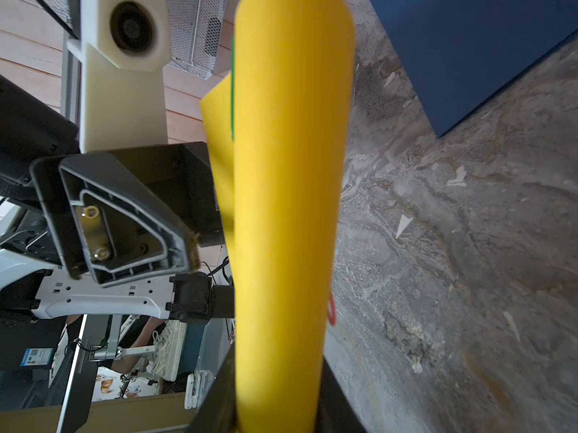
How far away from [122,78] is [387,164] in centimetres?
20.6

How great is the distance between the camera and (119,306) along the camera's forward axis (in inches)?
15.28

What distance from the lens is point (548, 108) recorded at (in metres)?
0.13

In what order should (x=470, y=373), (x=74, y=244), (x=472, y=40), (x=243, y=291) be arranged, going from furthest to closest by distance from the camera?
(x=472, y=40), (x=470, y=373), (x=74, y=244), (x=243, y=291)

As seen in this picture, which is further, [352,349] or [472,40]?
[352,349]

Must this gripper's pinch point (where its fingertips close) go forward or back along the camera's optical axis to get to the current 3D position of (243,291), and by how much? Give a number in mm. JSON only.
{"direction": "back", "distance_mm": 38}

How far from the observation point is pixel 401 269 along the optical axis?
19.7cm

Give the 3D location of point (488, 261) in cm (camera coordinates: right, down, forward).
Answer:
(11.5, 2.4, 14.8)

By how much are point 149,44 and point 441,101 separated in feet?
0.64

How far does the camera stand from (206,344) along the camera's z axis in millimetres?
818

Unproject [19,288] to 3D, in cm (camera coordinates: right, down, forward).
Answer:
(-38.7, 9.7, 32.5)

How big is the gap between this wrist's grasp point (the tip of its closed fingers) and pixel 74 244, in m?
0.12

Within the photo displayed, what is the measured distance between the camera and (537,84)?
139 mm

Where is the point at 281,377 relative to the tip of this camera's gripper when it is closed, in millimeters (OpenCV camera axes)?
(3, -14, -39)

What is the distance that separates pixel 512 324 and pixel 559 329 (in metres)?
0.02

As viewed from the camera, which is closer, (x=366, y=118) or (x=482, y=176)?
(x=482, y=176)

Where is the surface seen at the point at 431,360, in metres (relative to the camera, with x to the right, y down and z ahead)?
(0.094, 0.089, 0.168)

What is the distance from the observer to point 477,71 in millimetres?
166

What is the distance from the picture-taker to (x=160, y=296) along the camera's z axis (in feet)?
1.34

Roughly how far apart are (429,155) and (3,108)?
0.29m

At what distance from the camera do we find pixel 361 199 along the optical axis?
248 mm

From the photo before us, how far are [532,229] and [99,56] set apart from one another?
23.5 cm

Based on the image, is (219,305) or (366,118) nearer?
(366,118)

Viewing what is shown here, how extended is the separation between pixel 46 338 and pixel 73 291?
68.1 centimetres

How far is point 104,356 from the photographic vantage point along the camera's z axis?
82.2cm

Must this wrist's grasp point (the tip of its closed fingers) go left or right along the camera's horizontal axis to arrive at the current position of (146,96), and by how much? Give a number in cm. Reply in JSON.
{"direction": "left", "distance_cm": 7.7}

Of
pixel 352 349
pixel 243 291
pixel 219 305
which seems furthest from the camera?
pixel 219 305
